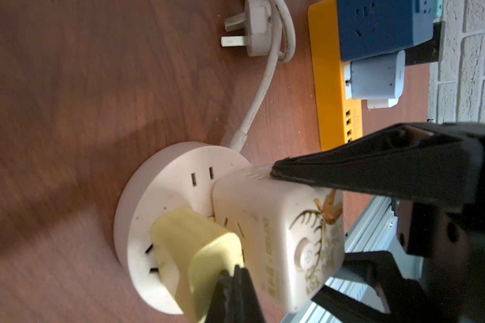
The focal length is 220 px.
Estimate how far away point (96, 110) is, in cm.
11.6
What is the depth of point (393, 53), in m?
0.204
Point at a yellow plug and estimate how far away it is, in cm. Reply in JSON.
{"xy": [197, 247], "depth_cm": 8.5}
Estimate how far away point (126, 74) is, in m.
0.123
